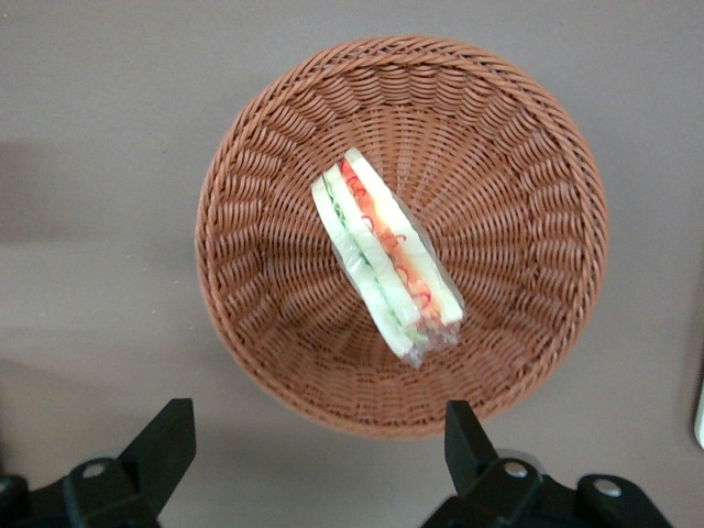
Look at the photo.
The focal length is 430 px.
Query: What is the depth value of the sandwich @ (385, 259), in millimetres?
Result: 257
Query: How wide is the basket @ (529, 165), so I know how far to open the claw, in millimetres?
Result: 288
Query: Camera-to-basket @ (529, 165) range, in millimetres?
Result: 313
